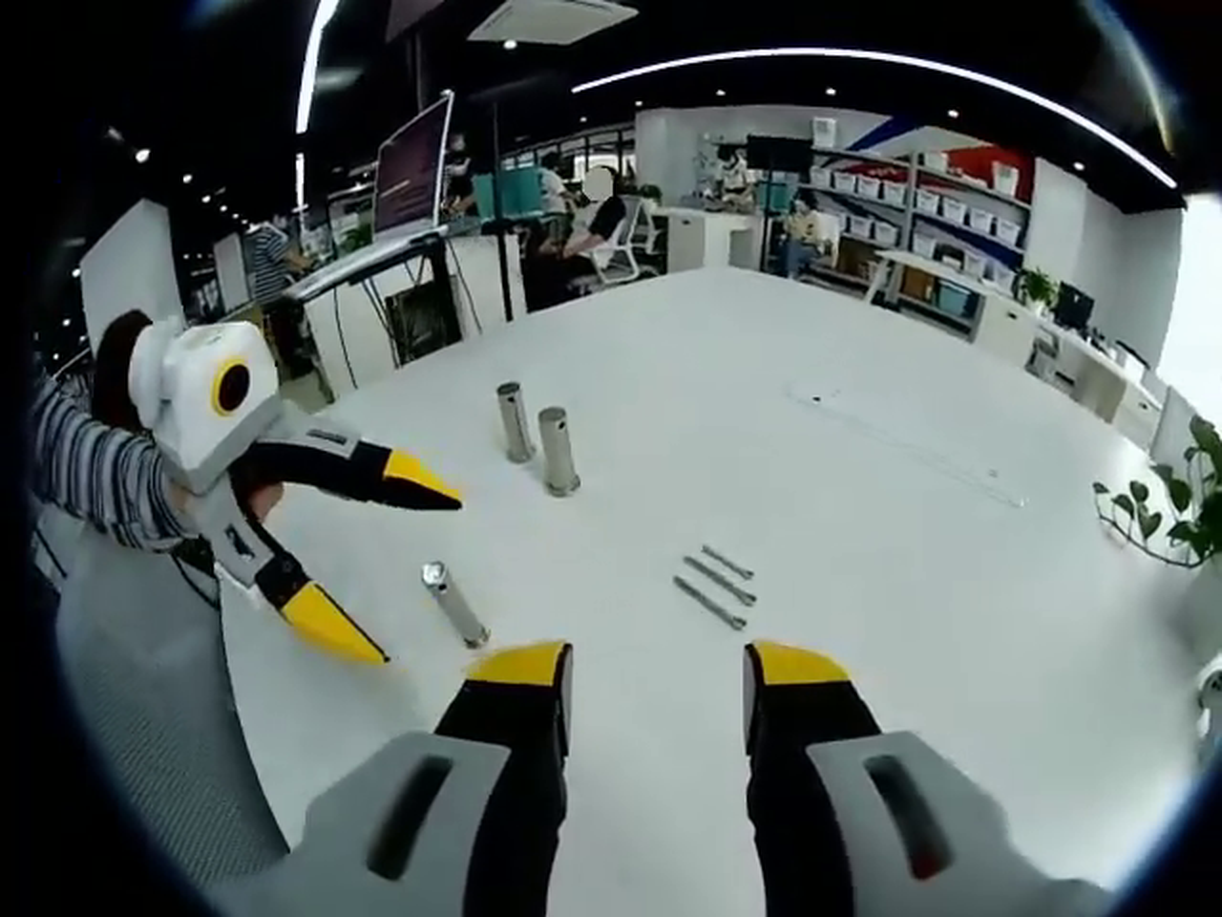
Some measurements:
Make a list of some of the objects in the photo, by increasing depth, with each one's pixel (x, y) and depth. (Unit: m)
1. metal cylindrical pin: [436, 575]; 0.163 m
2. metal cylindrical pin: [562, 478]; 0.287 m
3. metal cylindrical pin: [520, 449]; 0.320 m
4. computer monitor: [409, 174]; 0.491 m
5. white storage bin: [894, 191]; 3.142 m
6. white storage bin: [923, 245]; 3.234 m
7. white storage bin: [884, 234]; 3.539 m

